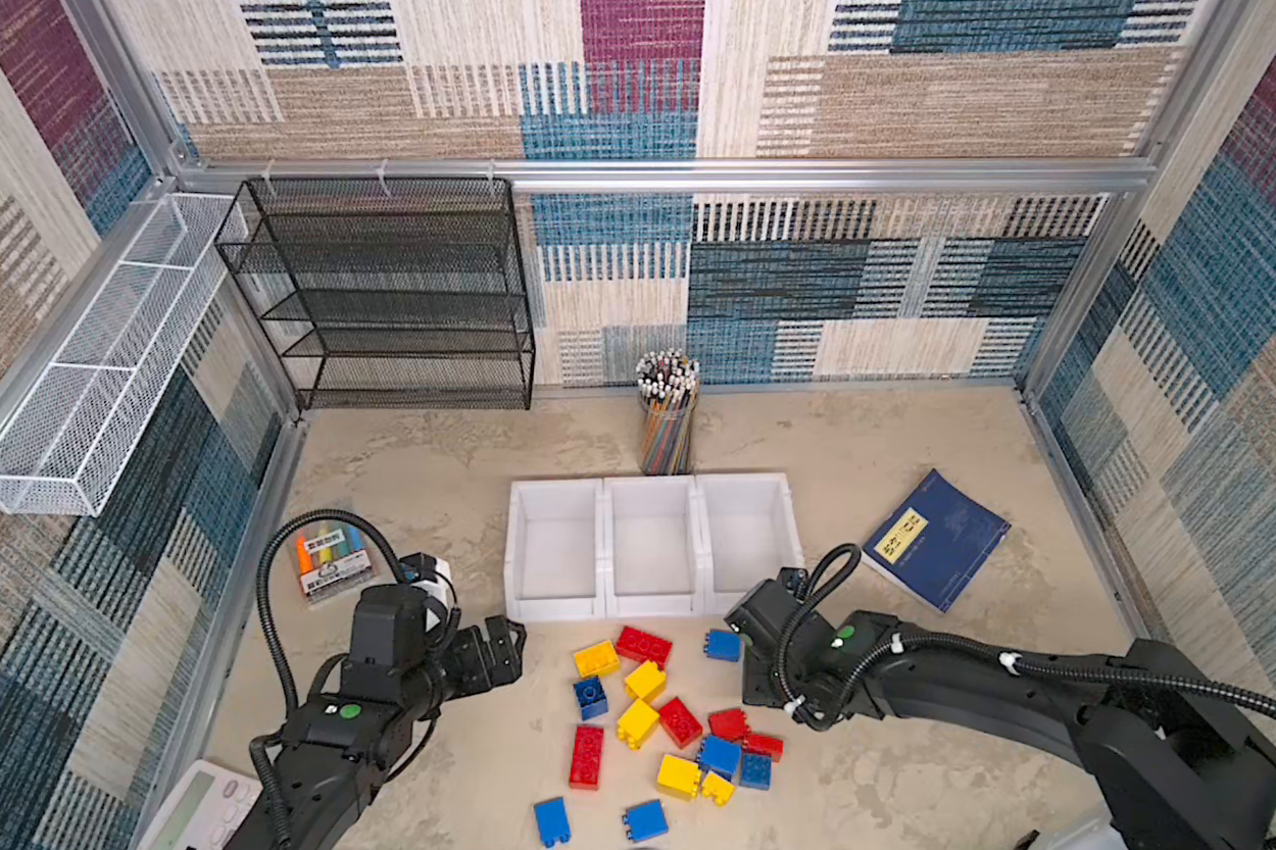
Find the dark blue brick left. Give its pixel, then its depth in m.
(591, 694), 0.875 m
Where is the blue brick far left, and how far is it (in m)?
(552, 820), 0.818 m
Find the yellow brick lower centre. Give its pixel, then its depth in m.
(640, 719), 0.871 m
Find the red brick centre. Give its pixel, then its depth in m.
(675, 718), 0.884 m
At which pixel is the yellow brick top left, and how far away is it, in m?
(600, 661), 0.932 m
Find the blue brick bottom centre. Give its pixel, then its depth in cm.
(646, 820), 82.7 cm
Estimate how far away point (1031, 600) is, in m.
0.995
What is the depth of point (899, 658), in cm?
59.8
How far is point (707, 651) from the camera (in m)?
0.940
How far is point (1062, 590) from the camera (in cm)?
99.0
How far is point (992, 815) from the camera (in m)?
0.830
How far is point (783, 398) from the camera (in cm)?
125.2
